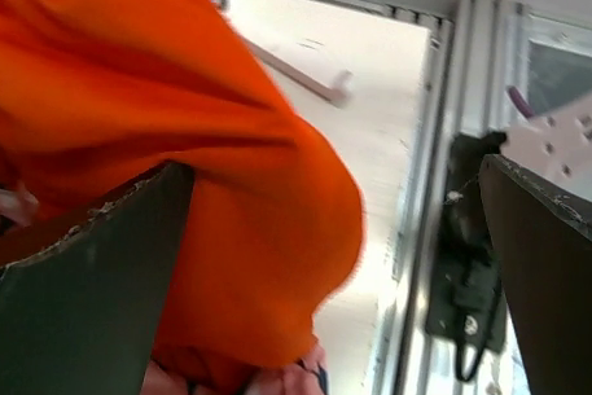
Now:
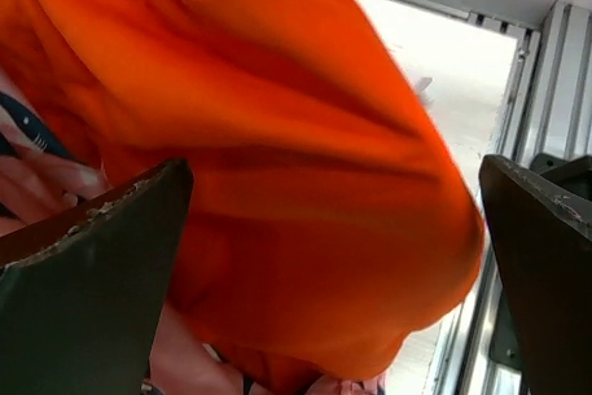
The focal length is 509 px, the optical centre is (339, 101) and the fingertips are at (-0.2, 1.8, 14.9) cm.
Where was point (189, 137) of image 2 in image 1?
[85, 138]
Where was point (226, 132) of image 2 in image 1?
[116, 129]
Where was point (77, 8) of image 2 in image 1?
out of view
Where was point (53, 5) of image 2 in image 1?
out of view
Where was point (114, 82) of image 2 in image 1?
[0, 97]
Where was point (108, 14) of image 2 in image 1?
out of view
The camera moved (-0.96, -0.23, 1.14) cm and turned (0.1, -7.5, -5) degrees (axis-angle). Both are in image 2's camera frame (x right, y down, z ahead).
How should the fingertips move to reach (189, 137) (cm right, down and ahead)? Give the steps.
Match in image 1: (85, 138)
Lens distortion: too large to triangulate
Depth by eye ≈ 14.0 cm
Right of the camera = (x - centre x) · depth / focal length = (189 - 339) · 14.0 / 509 = -4.1 cm
Down from the camera = (y - centre y) · depth / focal length = (137 - 101) · 14.0 / 509 = 1.0 cm
Offset = (right, down, depth) - fingertips = (-4.1, 1.0, 14.0) - (-0.2, 1.8, 14.9) = (-3.9, -0.8, -0.9) cm
Between the fingers? maybe
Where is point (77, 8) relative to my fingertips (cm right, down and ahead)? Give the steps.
Match in image 1: out of view, so can't triangulate
Depth by eye ≈ 14.2 cm
Right of the camera = (x - centre x) · depth / focal length = (77 - 339) · 14.2 / 509 = -7.3 cm
Down from the camera = (y - centre y) · depth / focal length = (8 - 101) · 14.2 / 509 = -2.6 cm
Offset = (right, down, depth) - fingertips = (-7.3, -2.6, 14.2) - (-0.2, 1.8, 14.9) = (-7.1, -4.4, -0.7) cm
Between the fingers? no
